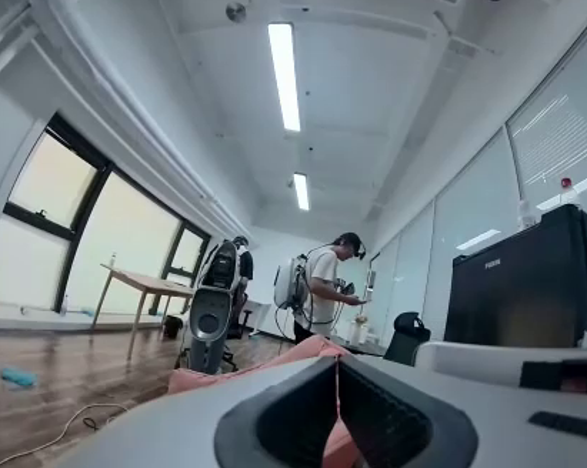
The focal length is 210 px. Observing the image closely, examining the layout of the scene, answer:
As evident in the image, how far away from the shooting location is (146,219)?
286.3 centimetres

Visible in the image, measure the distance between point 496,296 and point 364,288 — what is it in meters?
4.43

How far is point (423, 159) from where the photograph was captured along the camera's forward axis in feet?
8.12

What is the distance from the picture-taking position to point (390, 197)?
3984mm

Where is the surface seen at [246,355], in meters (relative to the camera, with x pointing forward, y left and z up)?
(2.858, 0.724, -1.738)

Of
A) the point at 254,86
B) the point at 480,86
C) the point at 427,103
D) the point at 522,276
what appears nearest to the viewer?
the point at 522,276

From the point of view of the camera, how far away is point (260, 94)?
2.60m

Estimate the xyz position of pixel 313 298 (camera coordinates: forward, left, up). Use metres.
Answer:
(1.542, -0.140, -0.480)

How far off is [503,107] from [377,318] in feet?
9.75

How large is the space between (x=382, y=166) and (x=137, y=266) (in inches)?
155.11

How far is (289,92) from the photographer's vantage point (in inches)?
74.26

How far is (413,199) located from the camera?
2609mm

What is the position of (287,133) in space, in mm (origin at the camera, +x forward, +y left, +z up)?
(3009, 111, 1457)

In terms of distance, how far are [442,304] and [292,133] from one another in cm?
284.0

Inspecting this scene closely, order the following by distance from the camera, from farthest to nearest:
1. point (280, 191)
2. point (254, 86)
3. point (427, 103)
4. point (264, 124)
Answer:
point (280, 191)
point (264, 124)
point (254, 86)
point (427, 103)

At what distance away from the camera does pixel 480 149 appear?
3.880 ft

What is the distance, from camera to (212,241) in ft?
14.62

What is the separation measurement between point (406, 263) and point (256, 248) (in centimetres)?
353.4

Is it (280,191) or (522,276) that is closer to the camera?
(522,276)

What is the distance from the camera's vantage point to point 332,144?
10.577 feet

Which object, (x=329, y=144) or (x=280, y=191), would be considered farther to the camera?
(x=280, y=191)

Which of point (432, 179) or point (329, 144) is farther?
point (329, 144)

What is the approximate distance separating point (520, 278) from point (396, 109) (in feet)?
8.80
